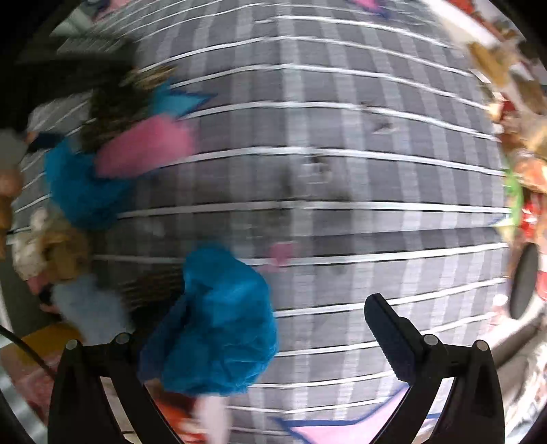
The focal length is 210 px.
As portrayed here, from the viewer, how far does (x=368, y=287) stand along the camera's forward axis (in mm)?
120

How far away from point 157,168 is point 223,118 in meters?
0.056

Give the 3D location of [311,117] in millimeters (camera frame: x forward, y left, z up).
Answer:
(114, -22, 71)

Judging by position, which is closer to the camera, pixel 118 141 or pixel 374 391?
pixel 118 141

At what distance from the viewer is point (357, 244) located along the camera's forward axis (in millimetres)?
118

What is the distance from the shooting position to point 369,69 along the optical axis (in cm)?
10.8

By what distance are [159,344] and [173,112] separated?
0.475 ft

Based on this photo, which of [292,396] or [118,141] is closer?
[118,141]

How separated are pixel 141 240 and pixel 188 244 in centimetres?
3.8

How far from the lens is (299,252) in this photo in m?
0.120

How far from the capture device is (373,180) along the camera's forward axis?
11.6cm

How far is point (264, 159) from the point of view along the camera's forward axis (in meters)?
0.117

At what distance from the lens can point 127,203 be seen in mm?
125

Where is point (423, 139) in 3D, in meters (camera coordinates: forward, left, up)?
(0.111, -0.104, 0.067)

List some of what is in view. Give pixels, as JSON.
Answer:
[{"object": "yellow-topped box", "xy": [41, 345]}]

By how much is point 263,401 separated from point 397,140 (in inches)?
8.39

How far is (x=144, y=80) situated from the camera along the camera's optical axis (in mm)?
120
